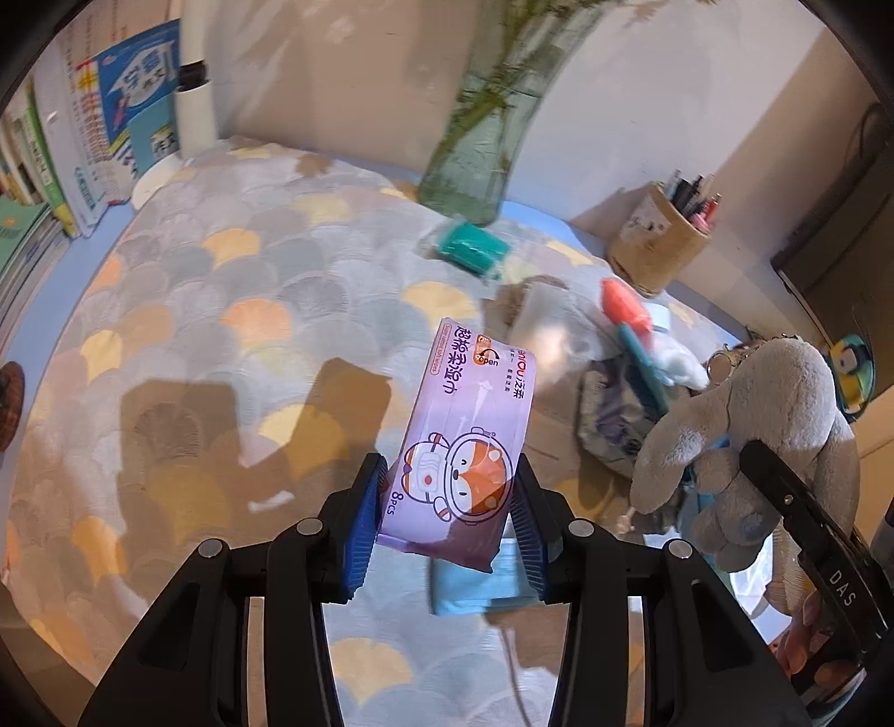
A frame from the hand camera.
(1) Looking from the camera, where would a wedge on the worktop at (184, 291) stop it from drifting sideways into the teal pouch at (470, 249), right or left?
Solution: right
(2) In the camera's image, would moving the wipes pack at (463, 441) straight to the left head it toward the worktop at (184, 291)?
Solution: yes
(3) Of the wipes pack at (463, 441) and the teal pouch at (470, 249), is the teal pouch at (470, 249) the one that isn't nearer the camera?
Solution: yes
(4) At a constant speed, which of the wipes pack at (463, 441) or the teal pouch at (470, 249) would the camera reach sooner if heading straight for it?
Solution: the wipes pack
